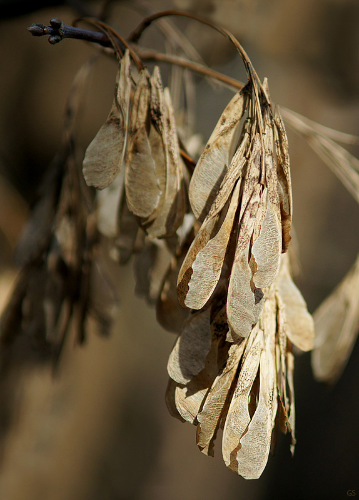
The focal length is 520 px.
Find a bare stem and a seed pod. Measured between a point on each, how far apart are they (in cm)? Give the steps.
Bare stem: pixel (71, 32), depth ≈ 13.1 cm
Seed pod: pixel (110, 135), depth ≈ 13.2 cm
Offset in the image plane ≈ 2.7 cm
Depth offset = 13.2 - 13.1 = 0.1 cm
Straight-line distance = √(offset in the image plane² + depth offset²) = √(2.7² + 0.1²) = 2.7 cm
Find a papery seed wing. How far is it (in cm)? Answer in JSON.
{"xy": [264, 406], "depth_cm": 12.1}
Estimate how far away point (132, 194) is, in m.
0.139
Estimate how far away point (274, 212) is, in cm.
11.9
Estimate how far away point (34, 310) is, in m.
0.184
